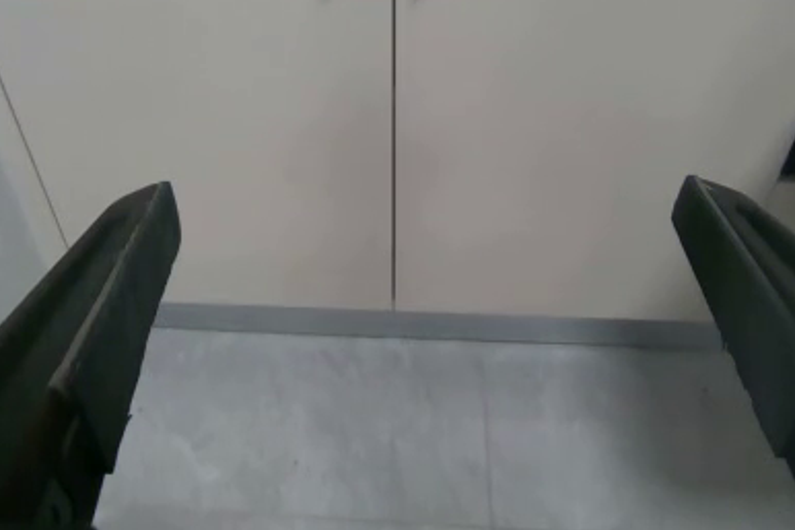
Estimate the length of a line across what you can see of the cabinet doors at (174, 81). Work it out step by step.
Physical span ≈ 39.0 cm
Edges: (5, 81), (390, 81)
Span in pixels = 390 - 5 = 385 px
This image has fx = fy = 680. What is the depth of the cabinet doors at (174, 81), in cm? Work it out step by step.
Depth = focal length * physical span / span in pixels = 680 * 39.0 / 385 = 68.9 cm
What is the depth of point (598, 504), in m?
0.82
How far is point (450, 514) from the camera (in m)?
0.81
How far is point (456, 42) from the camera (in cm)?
64.2
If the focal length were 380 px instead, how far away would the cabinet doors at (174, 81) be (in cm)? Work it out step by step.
Depth = focal length * physical span / span in pixels = 380 * 39.0 / 385 = 38.5 cm
